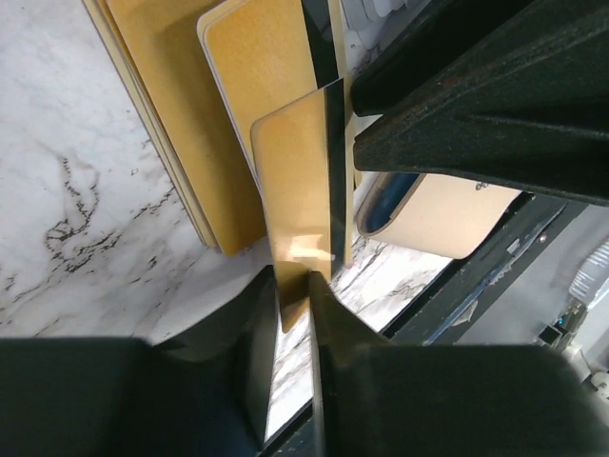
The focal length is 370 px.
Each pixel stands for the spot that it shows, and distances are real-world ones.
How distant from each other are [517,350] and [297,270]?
0.107 m

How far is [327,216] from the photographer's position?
140mm

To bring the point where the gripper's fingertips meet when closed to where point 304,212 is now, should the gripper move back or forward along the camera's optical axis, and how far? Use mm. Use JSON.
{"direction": "back", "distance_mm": 20}

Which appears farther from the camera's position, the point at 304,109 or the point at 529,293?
the point at 529,293

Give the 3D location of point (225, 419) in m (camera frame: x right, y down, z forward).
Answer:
(-0.013, 0.031, 0.061)

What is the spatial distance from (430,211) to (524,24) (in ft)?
0.333

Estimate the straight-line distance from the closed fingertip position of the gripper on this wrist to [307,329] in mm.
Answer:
66

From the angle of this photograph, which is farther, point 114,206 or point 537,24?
point 114,206

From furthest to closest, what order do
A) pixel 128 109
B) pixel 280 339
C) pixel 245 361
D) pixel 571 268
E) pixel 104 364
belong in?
pixel 571 268, pixel 280 339, pixel 128 109, pixel 245 361, pixel 104 364

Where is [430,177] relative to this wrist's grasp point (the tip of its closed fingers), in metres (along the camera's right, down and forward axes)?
(0.058, -0.042, 0.006)

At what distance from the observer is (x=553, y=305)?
0.628 metres

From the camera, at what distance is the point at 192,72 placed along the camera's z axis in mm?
95

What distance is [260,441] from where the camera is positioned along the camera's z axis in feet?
0.317

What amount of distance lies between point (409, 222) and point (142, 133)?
0.381 ft

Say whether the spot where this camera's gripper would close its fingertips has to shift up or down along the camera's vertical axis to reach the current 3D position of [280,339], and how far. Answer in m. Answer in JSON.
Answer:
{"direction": "down", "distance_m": 0.036}

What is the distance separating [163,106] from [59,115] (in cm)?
2.4

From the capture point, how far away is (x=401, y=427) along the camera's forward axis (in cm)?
2.9

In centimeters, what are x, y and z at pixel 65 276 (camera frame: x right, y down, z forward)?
(-7.1, 1.3, 10.8)

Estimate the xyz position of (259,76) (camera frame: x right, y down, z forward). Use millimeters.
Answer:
(-12, -40, 95)

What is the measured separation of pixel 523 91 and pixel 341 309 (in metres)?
0.071

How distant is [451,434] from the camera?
0.029m

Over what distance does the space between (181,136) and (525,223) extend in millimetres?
327

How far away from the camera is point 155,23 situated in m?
0.085

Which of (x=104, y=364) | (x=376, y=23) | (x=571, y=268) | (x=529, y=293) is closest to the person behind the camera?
(x=104, y=364)

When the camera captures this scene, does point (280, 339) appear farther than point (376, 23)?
Yes

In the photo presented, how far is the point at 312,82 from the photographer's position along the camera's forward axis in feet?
0.363

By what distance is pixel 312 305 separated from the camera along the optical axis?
0.104 meters
